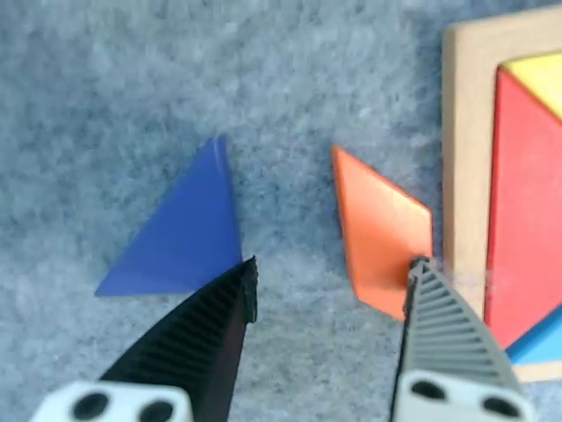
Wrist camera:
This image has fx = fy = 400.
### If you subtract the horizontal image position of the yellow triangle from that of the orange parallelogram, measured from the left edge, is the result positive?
no

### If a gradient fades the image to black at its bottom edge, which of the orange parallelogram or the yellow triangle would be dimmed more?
the orange parallelogram

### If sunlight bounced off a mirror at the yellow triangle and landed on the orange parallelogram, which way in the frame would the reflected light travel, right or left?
left

